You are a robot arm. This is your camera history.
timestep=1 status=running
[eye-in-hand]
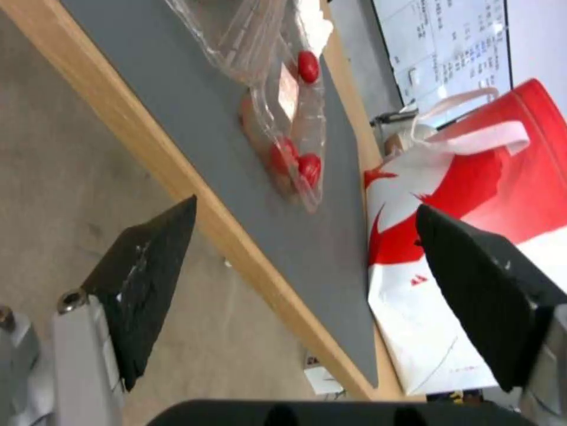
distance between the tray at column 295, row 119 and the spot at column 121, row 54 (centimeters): 19
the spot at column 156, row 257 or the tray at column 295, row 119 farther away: tray at column 295, row 119
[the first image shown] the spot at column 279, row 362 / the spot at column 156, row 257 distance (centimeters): 147
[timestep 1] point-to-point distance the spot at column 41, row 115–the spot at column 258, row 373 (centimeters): 105
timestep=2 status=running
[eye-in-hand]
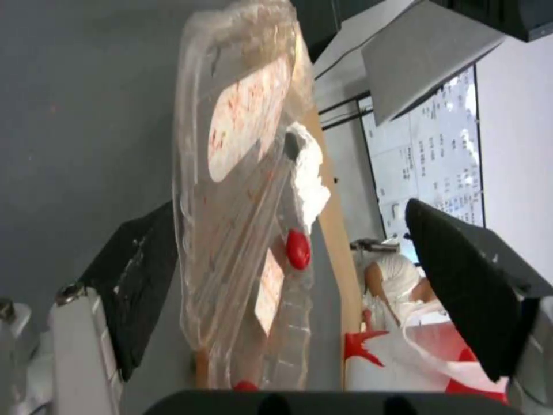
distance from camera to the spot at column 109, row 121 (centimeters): 14
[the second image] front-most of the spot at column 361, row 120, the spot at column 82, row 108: spot at column 82, row 108
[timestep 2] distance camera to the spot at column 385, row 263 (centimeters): 214
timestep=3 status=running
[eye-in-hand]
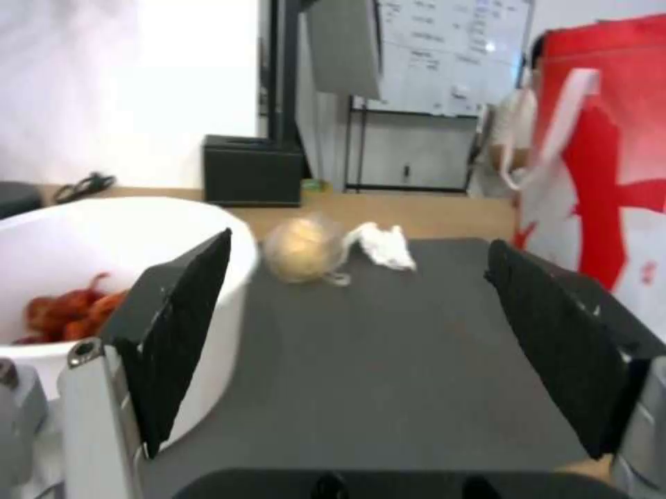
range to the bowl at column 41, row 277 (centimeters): 31
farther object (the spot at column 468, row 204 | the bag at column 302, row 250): spot at column 468, row 204
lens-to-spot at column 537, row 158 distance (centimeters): 49
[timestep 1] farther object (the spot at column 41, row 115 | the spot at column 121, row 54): spot at column 41, row 115
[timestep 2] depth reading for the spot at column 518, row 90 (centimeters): 242
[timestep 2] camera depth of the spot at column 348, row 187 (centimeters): 337
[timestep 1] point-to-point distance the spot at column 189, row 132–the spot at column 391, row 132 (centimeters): 232
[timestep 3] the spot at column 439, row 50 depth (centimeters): 306
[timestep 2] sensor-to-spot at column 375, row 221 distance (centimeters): 347
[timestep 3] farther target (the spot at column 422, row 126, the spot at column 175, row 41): spot at column 422, row 126
